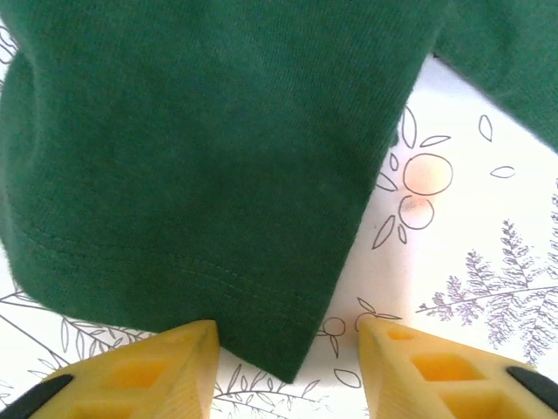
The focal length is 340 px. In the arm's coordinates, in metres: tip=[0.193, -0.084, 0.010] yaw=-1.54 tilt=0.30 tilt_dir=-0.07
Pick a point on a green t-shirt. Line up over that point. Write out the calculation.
Green t-shirt: pixel (201, 175)
Going straight down, the gripper lands at: (288, 334)
Offset right in the picture ~ -0.022 m
Offset up in the picture ~ 0.045 m
Picture right, in the arm's axes = (cos(yaw), sin(yaw)) = (cos(-1.54), sin(-1.54)) = (0.031, -1.000)
Picture up, in the arm's axes = (-sin(yaw), cos(yaw)) = (1.000, 0.031)
Move = offset right * picture right + offset up * picture up = -0.022 * (0.031, -1.000) + 0.045 * (1.000, 0.031) = (0.044, 0.023) m
Target = tip + move = (0.193, -0.084) + (0.044, 0.023) = (0.237, -0.061) m
Length of the move = sqrt(0.044**2 + 0.023**2) = 0.050 m
Lined up already (within 0.02 m)? 0.050 >= 0.02, so no
